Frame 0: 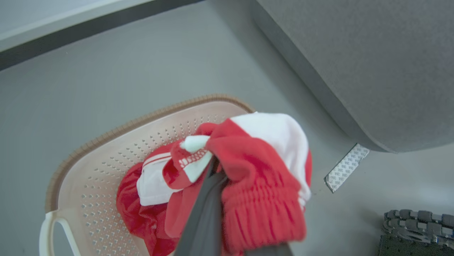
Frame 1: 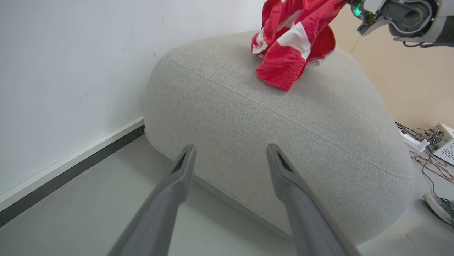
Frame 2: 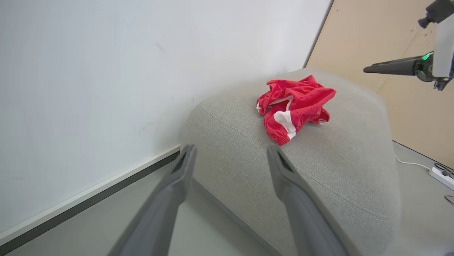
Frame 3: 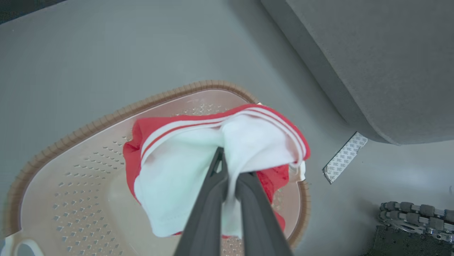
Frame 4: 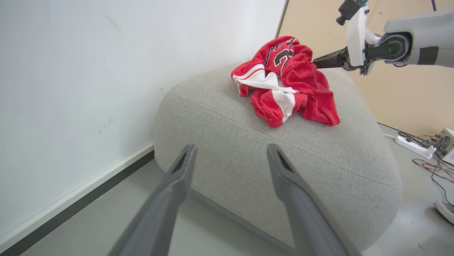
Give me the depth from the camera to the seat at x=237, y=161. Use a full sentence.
As far as I can tell, the seat at x=237, y=161 is 34.8 centimetres from the camera.

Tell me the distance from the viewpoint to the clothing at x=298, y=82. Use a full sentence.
The range from the camera to the clothing at x=298, y=82 is 32.8 centimetres.

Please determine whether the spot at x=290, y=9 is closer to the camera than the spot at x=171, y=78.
nope

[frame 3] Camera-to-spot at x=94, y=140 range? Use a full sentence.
The range from the camera to the spot at x=94, y=140 is 19.1 centimetres.

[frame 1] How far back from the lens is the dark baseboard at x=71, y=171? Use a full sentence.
The distance from the camera to the dark baseboard at x=71, y=171 comes out to 40.2 centimetres.

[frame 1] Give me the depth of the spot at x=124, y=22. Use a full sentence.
Seen from the camera, the spot at x=124, y=22 lies at a depth of 35.9 centimetres.

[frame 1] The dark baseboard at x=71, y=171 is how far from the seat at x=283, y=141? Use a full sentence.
The distance from the seat at x=283, y=141 to the dark baseboard at x=71, y=171 is 48.9 centimetres.

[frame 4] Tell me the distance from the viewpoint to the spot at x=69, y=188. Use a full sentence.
The spot at x=69, y=188 is at a depth of 40.4 centimetres.

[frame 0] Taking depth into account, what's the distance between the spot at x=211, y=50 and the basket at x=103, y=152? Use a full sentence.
Taking depth into account, the spot at x=211, y=50 and the basket at x=103, y=152 are 37.0 centimetres apart.

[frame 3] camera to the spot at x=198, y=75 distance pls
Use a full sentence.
The camera is separated from the spot at x=198, y=75 by 37.3 centimetres.

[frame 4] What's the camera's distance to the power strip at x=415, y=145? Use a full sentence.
The camera sees the power strip at x=415, y=145 at a depth of 112.2 centimetres.

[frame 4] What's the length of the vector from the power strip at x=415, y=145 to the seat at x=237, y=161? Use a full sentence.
As the crow flies, the power strip at x=415, y=145 to the seat at x=237, y=161 is 149.0 centimetres.

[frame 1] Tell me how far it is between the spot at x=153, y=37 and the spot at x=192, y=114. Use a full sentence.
The spot at x=153, y=37 and the spot at x=192, y=114 sit about 27.7 centimetres from each other.

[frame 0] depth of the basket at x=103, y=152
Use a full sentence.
The basket at x=103, y=152 has a depth from the camera of 23.3 centimetres.

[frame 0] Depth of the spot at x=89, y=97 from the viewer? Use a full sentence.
The distance from the camera to the spot at x=89, y=97 comes out to 37.6 centimetres.

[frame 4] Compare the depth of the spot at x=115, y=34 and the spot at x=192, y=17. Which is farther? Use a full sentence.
Comparing the spot at x=192, y=17 and the spot at x=115, y=34, the more distant object is the spot at x=192, y=17.

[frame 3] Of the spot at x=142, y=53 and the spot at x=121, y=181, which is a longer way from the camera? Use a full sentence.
From the camera's viewpoint, the farther of the spot at x=142, y=53 and the spot at x=121, y=181 is the spot at x=142, y=53.

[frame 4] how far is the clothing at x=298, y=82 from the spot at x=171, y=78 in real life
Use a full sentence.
The distance of the spot at x=171, y=78 from the clothing at x=298, y=82 is about 41.4 centimetres.

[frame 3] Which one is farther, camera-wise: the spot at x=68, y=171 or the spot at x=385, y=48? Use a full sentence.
Between the spot at x=68, y=171 and the spot at x=385, y=48, the object deeper in the scene is the spot at x=385, y=48.

